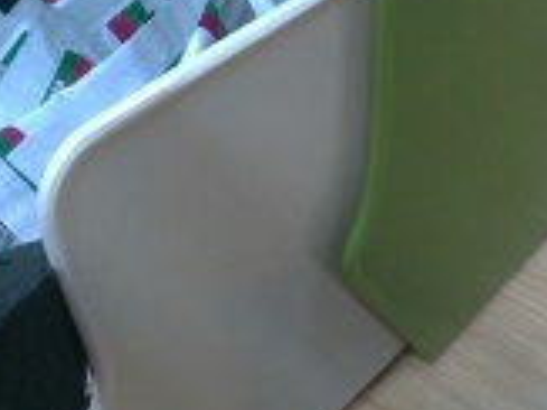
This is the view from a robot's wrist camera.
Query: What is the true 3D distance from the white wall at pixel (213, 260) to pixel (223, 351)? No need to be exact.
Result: 2 cm.
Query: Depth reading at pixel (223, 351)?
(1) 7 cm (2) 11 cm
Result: (2)
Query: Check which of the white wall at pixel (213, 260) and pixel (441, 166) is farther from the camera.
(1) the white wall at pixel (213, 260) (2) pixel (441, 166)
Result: (2)
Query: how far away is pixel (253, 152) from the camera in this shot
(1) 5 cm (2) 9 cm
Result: (2)
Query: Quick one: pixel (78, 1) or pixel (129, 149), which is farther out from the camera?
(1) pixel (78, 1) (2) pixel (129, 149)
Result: (1)
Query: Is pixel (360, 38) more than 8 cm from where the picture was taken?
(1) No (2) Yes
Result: (2)
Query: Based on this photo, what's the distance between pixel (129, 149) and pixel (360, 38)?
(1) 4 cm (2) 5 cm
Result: (1)
